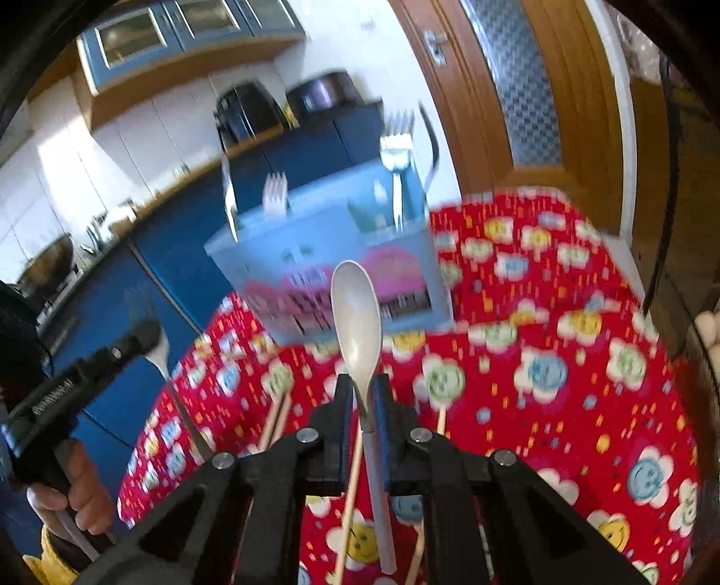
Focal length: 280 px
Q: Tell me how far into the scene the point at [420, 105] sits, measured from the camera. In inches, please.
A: 39.7 in
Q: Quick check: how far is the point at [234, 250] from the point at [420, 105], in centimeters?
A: 128.0 cm
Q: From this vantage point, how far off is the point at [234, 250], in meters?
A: 0.207 m
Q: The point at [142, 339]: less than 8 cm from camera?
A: Nope
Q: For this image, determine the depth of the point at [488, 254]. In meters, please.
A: 0.285 m
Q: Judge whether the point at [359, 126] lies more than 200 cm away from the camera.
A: Nope
